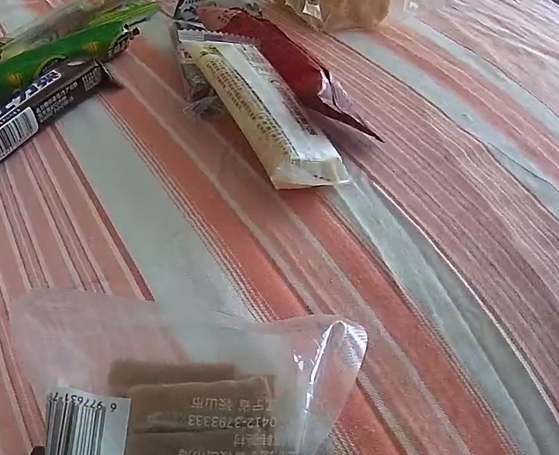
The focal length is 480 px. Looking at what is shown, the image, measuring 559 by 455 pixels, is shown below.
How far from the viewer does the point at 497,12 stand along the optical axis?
0.446 metres

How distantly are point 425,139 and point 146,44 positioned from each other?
0.576ft

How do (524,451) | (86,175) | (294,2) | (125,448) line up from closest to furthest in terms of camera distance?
1. (125,448)
2. (524,451)
3. (86,175)
4. (294,2)

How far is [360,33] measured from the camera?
322 millimetres

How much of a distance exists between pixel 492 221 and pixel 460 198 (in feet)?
0.059

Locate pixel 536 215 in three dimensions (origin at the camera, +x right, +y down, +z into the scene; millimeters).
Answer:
(127, -13, 211)

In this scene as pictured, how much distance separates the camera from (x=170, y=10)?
326mm

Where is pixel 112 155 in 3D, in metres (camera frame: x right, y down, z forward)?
(-0.071, -0.033, 0.200)

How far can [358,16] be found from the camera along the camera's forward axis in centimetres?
31.7

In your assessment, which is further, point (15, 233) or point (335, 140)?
point (335, 140)

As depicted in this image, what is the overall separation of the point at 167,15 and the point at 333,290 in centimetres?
25.3

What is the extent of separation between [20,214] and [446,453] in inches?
7.01

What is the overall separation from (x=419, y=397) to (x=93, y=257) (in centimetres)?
12.0

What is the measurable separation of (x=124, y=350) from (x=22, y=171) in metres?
0.124

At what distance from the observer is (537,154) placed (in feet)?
0.818

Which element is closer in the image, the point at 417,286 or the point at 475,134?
the point at 417,286

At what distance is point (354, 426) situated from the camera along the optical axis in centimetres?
12.9

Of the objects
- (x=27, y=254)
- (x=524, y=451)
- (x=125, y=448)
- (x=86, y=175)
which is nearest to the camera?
(x=125, y=448)

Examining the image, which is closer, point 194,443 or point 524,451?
point 194,443

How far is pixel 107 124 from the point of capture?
0.217 m

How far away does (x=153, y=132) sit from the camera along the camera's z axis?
214 mm

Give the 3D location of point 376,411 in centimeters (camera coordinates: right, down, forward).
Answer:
(3.1, 5.3, 13.4)

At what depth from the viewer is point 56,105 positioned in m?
0.211
